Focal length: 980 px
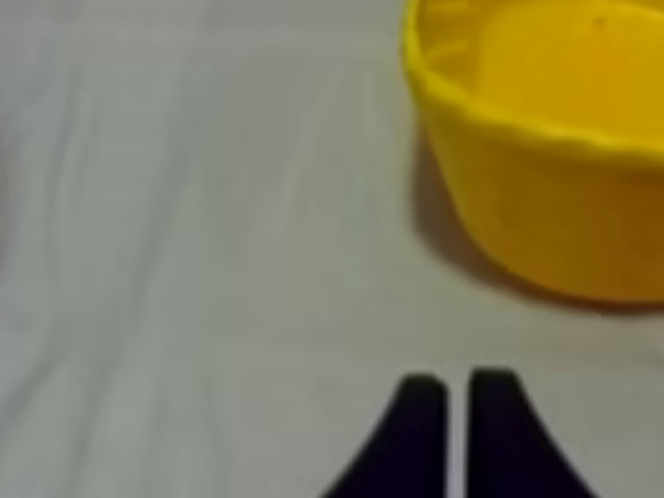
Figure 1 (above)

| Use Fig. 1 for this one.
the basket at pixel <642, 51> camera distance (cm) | 46.6 |
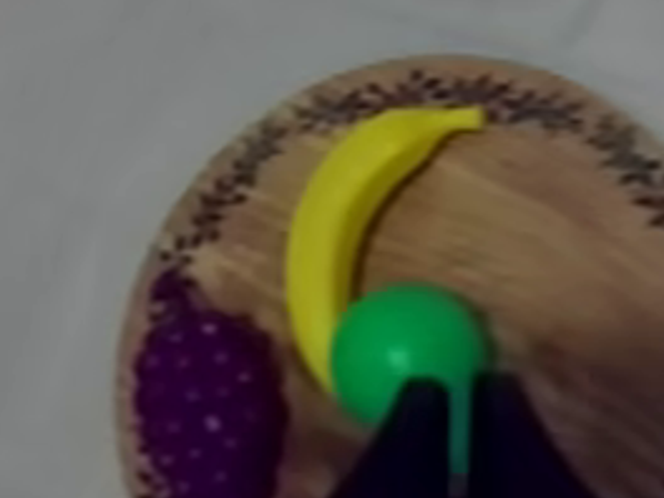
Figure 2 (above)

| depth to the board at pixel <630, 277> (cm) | 41.0 |
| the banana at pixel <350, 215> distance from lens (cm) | 44.5 |
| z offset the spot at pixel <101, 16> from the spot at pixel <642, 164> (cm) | 17.7 |
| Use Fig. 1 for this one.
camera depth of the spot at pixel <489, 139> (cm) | 30.9 |
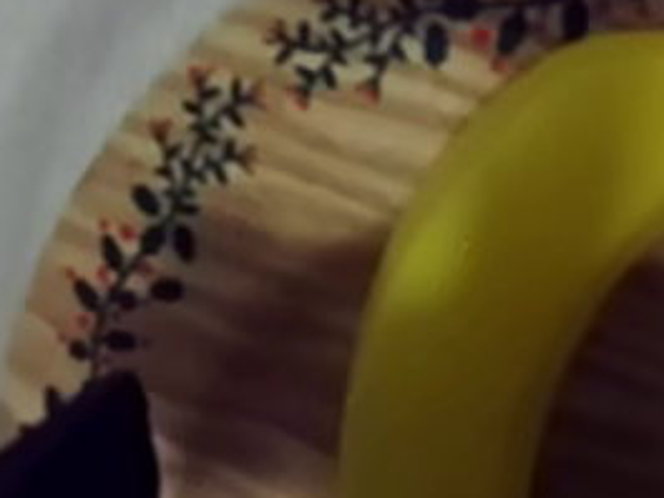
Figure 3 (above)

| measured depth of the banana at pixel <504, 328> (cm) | 14.0 |
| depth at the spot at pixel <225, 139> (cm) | 18.5 |
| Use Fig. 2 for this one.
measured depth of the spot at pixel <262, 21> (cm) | 54.0 |
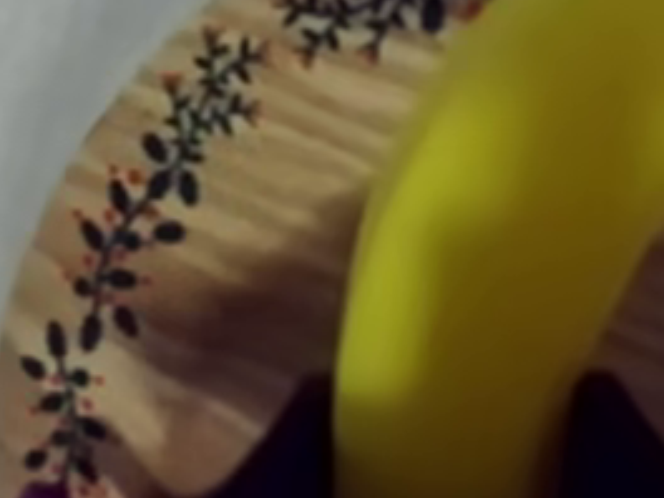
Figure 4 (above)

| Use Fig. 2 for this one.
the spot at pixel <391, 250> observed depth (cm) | 46.6 |
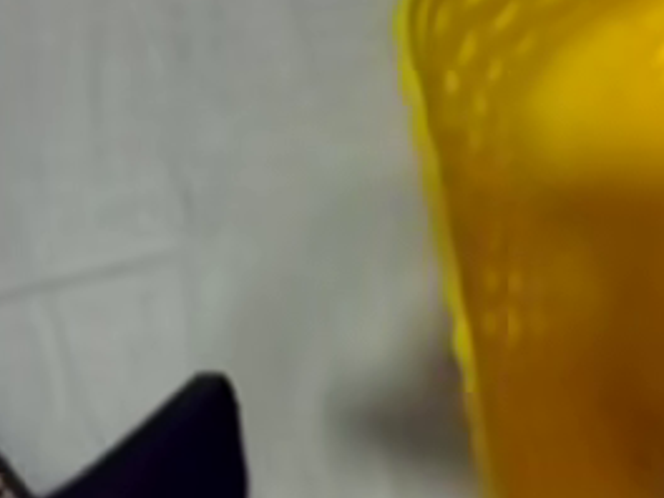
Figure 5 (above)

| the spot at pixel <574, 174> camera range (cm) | 33.6 |
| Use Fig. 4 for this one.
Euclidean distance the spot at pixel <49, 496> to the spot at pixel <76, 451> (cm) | 3.5 |
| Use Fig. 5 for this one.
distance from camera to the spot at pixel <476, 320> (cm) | 25.1 |
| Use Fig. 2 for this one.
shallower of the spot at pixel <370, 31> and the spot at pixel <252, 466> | spot at pixel <252, 466> |
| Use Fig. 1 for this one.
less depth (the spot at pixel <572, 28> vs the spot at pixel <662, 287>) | spot at pixel <662, 287> |
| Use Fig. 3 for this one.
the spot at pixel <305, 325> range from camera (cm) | 18.6 |
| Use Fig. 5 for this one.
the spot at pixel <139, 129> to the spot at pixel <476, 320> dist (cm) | 19.7 |
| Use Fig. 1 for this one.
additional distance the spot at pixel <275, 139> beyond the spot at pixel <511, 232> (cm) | 8.9 |
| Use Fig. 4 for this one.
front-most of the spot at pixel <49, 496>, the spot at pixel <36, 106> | spot at pixel <49, 496> |
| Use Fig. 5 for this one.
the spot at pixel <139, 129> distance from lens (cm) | 39.5 |
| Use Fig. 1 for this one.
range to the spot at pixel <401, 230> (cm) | 40.7 |
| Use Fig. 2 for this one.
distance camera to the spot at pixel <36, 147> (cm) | 58.1 |
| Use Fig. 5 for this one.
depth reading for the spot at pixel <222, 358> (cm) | 36.8 |
